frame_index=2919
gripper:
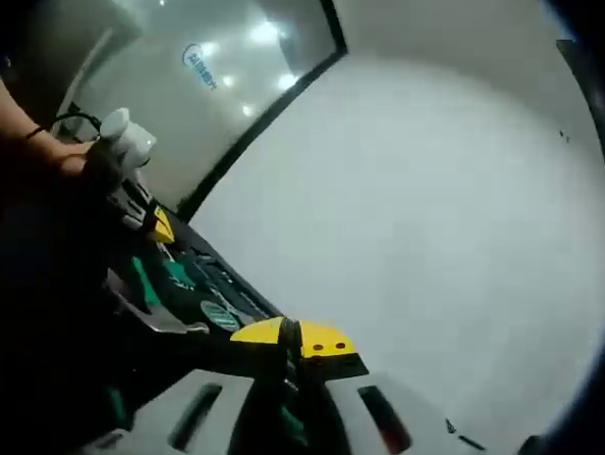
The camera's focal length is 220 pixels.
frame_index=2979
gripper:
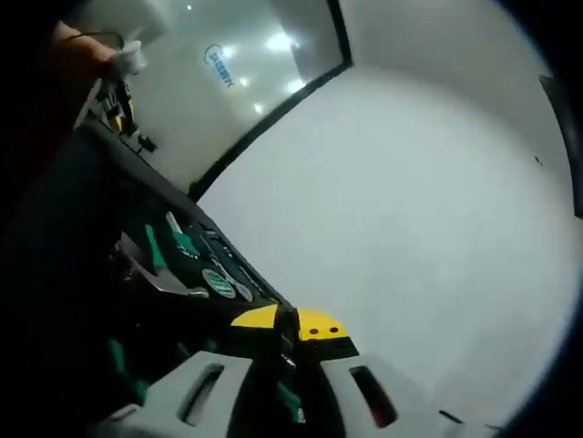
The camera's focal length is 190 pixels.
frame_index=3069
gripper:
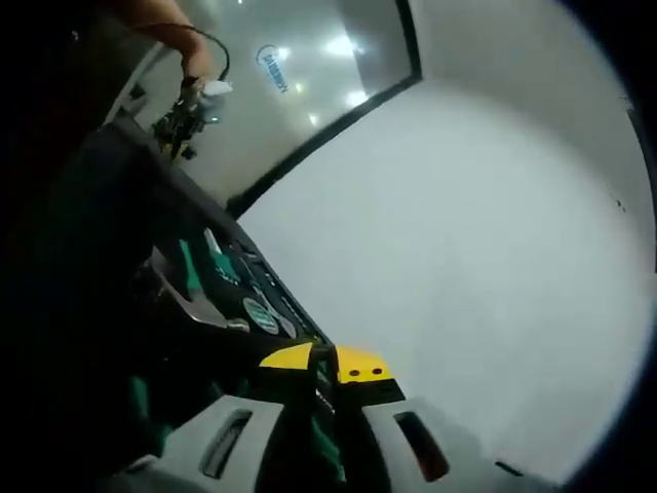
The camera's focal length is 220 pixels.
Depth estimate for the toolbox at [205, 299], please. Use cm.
About 15.6 cm.
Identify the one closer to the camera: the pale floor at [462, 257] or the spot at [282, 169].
That's the pale floor at [462, 257].
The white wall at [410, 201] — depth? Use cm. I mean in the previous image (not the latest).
I'd estimate 61.2 cm.
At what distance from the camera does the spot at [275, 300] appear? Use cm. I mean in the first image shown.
Around 65.6 cm.
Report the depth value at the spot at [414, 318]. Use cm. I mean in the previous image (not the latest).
It's roughly 45.1 cm from the lens.
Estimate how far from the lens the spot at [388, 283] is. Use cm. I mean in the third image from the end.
Close to 57.5 cm.
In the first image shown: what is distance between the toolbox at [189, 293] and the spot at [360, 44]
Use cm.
Approximately 172.2 cm.
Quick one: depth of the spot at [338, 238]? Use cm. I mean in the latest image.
Around 74.8 cm.
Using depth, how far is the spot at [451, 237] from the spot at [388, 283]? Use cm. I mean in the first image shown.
25.3 cm
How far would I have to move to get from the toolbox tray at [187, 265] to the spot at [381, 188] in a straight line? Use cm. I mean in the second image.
Straight line: 68.6 cm.
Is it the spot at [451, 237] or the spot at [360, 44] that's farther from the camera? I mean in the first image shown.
The more distant is the spot at [360, 44].
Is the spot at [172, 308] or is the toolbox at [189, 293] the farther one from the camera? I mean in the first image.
The toolbox at [189, 293] is further.
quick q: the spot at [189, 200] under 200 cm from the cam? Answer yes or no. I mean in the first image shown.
Yes.
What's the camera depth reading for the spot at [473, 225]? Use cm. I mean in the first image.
Around 53.9 cm.
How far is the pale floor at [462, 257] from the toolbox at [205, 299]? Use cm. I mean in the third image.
Around 67.2 cm.
